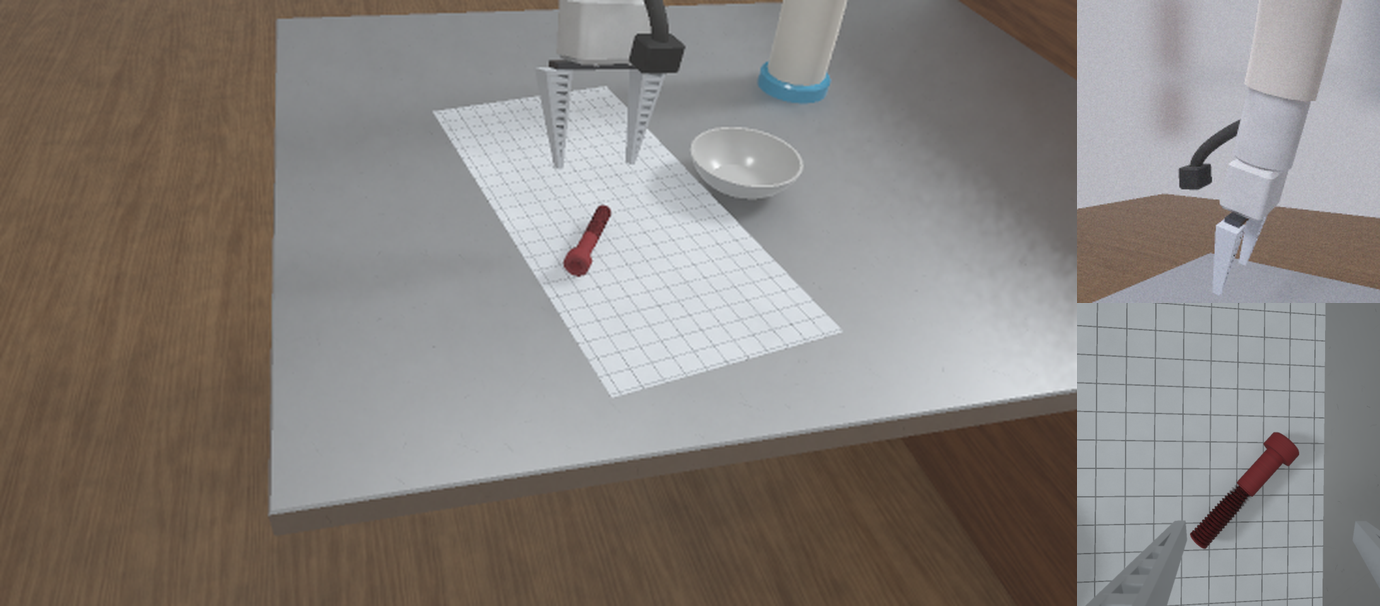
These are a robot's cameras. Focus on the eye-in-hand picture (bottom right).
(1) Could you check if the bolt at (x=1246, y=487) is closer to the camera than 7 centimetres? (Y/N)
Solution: N
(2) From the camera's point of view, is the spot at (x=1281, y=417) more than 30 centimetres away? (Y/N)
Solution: N
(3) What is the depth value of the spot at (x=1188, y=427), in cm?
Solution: 19.2 centimetres
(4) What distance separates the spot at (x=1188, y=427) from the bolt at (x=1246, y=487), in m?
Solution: 0.063 metres
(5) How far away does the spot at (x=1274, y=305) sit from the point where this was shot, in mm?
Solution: 195 millimetres
